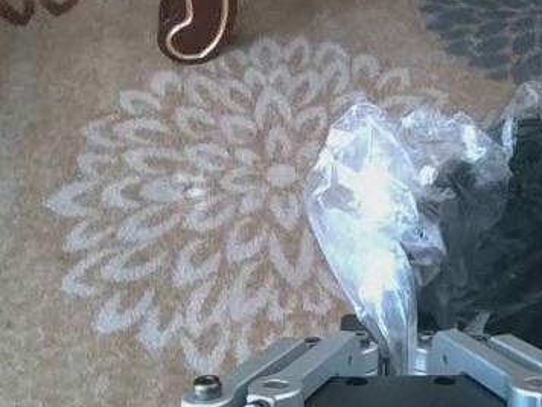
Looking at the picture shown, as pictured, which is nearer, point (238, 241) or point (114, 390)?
point (114, 390)

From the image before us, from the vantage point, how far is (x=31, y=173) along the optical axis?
650mm

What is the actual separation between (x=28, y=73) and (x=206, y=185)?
10.81 inches

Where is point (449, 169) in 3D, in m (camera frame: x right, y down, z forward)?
(0.058, -0.011, 0.190)

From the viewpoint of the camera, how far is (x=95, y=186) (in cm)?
63.7

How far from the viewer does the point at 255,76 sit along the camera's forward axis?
0.729 m

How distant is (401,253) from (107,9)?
730mm

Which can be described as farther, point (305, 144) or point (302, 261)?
point (305, 144)

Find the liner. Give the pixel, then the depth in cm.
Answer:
(376, 215), 18.6 cm

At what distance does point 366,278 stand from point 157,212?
458 millimetres

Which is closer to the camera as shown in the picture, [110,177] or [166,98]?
[110,177]

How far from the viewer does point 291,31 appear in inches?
30.55

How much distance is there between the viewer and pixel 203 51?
0.735 meters

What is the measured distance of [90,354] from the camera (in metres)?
0.531

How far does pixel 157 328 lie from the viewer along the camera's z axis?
1.779ft

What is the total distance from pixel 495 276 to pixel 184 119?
51.8 cm

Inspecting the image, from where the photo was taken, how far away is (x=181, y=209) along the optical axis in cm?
61.6

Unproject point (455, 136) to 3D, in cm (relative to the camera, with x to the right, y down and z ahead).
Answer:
(6.2, -2.3, 19.7)
